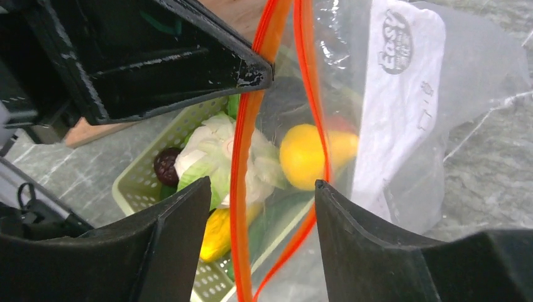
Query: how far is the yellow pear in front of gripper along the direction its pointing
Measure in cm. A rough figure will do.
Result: ~9 cm
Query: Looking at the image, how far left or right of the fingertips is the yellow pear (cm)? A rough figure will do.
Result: 4 cm to the right
